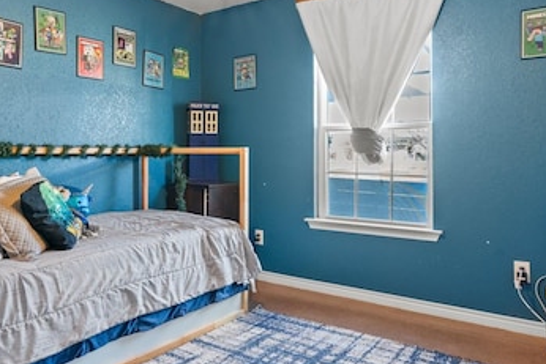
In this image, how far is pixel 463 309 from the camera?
322 centimetres

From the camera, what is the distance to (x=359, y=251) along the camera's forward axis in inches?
140

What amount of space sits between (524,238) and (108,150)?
279cm

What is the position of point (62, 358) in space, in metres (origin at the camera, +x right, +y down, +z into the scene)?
(-0.90, 0.75, 1.90)

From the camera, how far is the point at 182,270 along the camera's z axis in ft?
8.29

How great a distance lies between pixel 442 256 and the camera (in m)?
3.28

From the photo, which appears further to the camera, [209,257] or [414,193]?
[414,193]

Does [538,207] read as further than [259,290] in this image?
No

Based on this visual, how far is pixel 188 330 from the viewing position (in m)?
2.66

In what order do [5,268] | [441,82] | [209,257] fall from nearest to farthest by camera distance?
[5,268], [209,257], [441,82]

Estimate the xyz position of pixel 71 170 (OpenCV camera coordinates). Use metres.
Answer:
(-1.44, -0.08, 3.13)

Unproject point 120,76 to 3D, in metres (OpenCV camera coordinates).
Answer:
(-1.21, -0.84, 3.48)

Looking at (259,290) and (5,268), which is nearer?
(5,268)

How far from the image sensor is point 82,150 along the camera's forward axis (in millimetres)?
3086

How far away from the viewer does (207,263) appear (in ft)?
8.98

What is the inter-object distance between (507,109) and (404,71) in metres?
0.67

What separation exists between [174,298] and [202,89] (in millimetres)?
2377

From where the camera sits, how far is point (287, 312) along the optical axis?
320 centimetres

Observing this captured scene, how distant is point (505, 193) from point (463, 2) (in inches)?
49.0

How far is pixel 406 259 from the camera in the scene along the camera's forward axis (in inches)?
133

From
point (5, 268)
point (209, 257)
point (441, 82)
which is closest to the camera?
point (5, 268)

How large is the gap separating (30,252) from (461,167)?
2.64m

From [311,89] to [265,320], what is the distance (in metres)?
1.81
